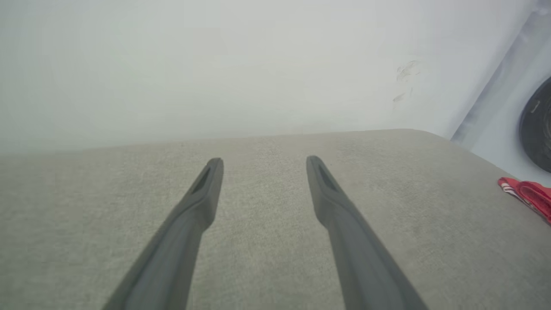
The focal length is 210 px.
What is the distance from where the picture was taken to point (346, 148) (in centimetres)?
37.6

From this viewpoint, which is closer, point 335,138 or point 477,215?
point 477,215

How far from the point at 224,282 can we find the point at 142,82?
423 mm

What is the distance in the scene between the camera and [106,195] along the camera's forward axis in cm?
21.3

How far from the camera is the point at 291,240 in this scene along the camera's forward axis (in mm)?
195

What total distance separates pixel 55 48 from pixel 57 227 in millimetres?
357

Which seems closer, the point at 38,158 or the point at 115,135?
the point at 38,158

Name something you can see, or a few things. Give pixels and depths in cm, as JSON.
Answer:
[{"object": "white wall", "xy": [215, 64], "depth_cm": 45.5}]

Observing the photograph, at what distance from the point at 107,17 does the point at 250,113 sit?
12.91 inches

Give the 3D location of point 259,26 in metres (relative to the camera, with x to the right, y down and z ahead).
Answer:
(-0.030, -0.256, 0.446)

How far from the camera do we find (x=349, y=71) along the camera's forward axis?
587 mm

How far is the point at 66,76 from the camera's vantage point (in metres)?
0.376

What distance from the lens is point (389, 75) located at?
2.112ft

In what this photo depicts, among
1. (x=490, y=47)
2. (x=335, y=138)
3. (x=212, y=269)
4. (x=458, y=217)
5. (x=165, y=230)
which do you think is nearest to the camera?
(x=165, y=230)

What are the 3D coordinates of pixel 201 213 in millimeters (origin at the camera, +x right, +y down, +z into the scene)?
(-27, 25, 78)

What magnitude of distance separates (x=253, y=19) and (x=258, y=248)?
1.425 ft

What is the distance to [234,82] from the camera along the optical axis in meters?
0.491

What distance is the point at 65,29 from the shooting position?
34.1 centimetres
